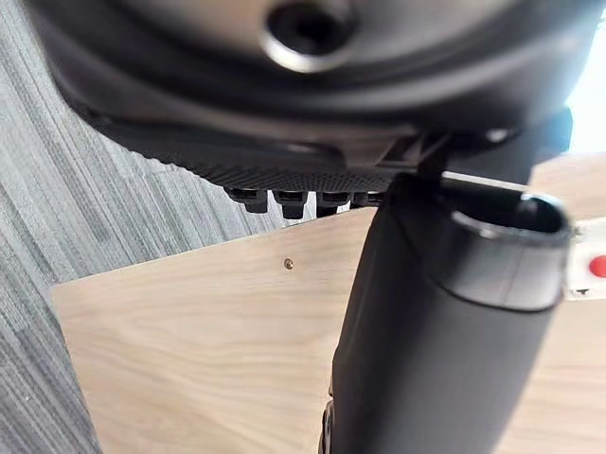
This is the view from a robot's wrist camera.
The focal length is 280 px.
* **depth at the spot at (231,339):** 24.8 cm
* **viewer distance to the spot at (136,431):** 44.5 cm
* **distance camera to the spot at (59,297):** 48.5 cm
